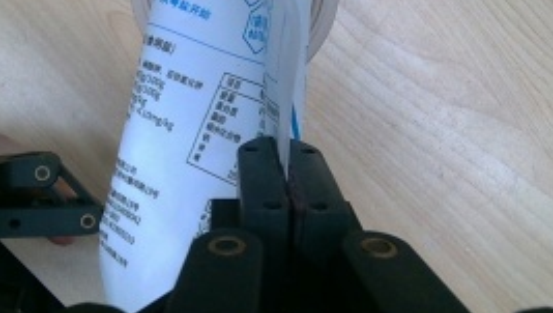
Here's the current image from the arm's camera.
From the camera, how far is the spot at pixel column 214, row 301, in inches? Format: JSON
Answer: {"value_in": 2.4}
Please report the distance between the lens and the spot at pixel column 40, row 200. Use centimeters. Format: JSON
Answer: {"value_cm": 14.8}
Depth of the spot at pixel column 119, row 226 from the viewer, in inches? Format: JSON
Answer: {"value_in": 5.7}
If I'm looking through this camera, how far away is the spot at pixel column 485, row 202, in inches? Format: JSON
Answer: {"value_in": 11.0}
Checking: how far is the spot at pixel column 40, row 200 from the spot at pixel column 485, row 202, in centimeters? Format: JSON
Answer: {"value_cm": 24.4}
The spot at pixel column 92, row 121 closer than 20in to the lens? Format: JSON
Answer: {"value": true}
